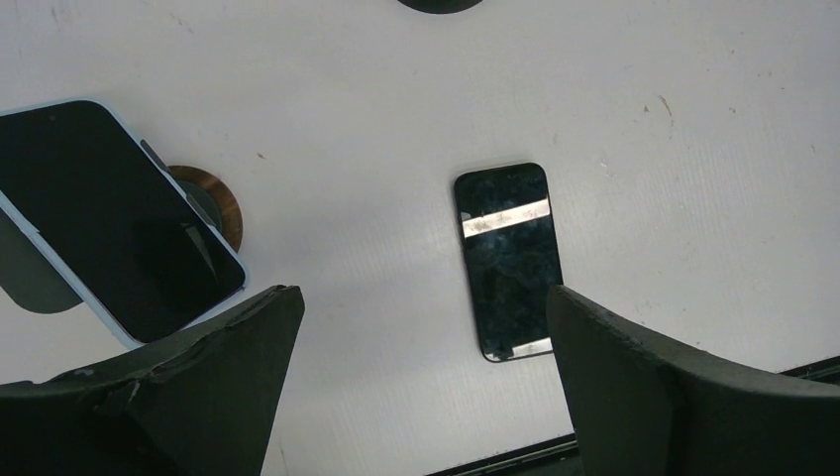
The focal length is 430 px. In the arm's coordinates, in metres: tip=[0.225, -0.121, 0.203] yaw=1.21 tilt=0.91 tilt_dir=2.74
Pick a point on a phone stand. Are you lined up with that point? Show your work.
Phone stand: at (33, 285)
Where the gripper would land if it went straight down: (412, 274)
Error right in the picture ≈ -0.192 m
Error up in the picture ≈ -0.002 m
Picture right, in the arm's axes = (cos(yaw), sin(yaw)) = (cos(1.21), sin(1.21)) = (0.353, 0.936)
Picture up, in the arm's axes = (-sin(yaw), cos(yaw)) = (-0.936, 0.353)
Move = error right × picture right + error up × picture up = -0.192 × (0.353, 0.936) + (-0.002) × (-0.936, 0.353) = (-0.066, -0.180) m
New position = tip + move = (0.225, -0.121) + (-0.066, -0.180) = (0.159, -0.301) m
Length of the move = √((-0.066)² + (-0.180)²) = 0.192 m
Lined up (within 0.02 m)? 0.192 ≥ 0.02, so no
